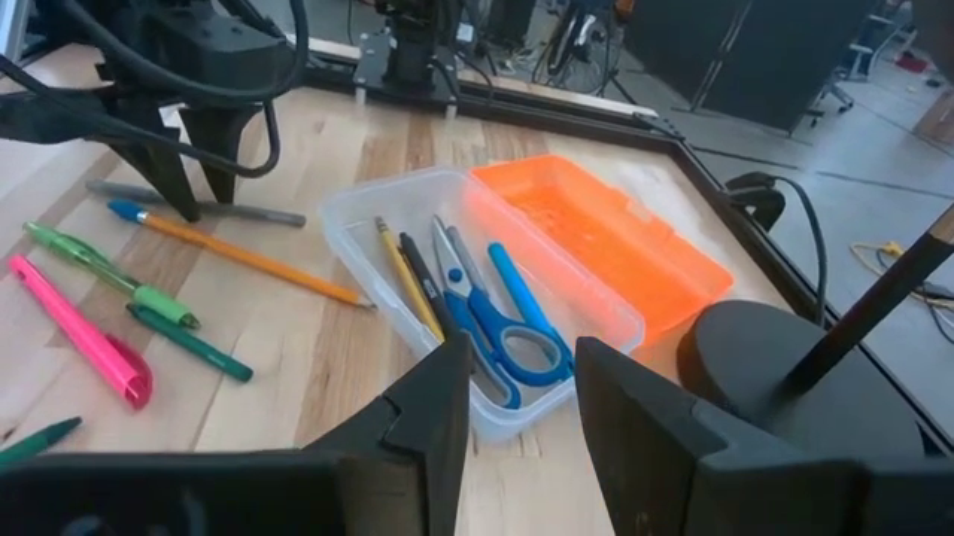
Could the gripper sweep through the whole right half of the photo and hit the pink highlighter at (114, 358)? -> no
Suppose the image is mirrored so that its top and bottom trade places. Is the pink highlighter at (114, 358) then on the right or left side? -> left
